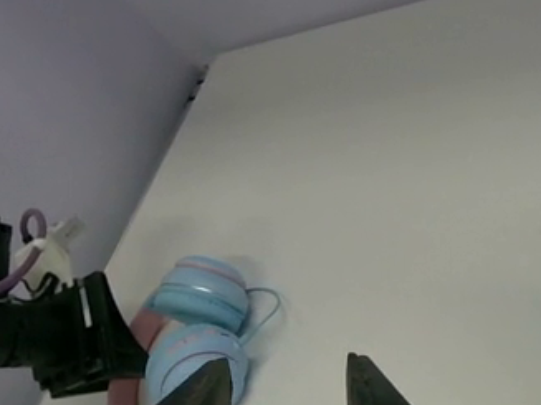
Tell me if the headphones @ (202,296) is further right than the fingers. -> No
Approach-axis distance from fingertips to the headphones @ (202,296), please. -> 28.0 centimetres
